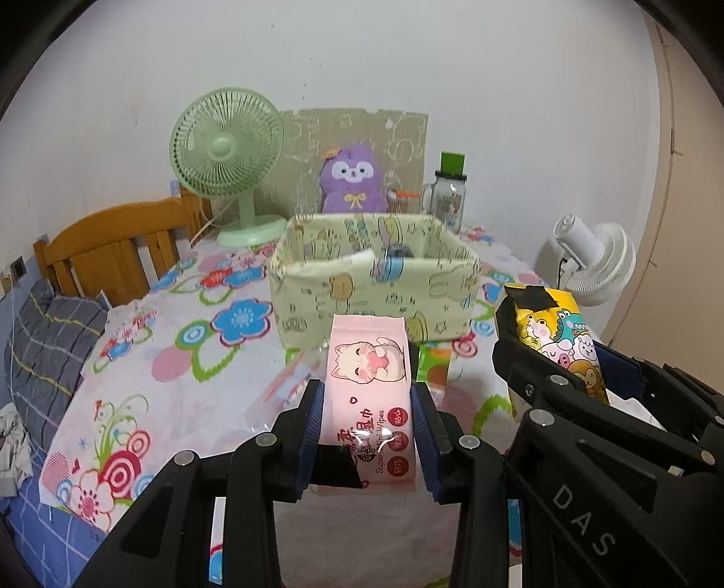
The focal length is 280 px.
Say whether point [373, 336] sits closer to the lens than point [604, 284] does.
=> yes
Say whether point [410, 278] sits closer to the lens than point [327, 89] does.
=> yes
Say whether point [366, 379] sits closer to the lens than point [467, 402] does.
=> yes
Would point [240, 104] be more than 30 inches from the camera in this shot?
=> no
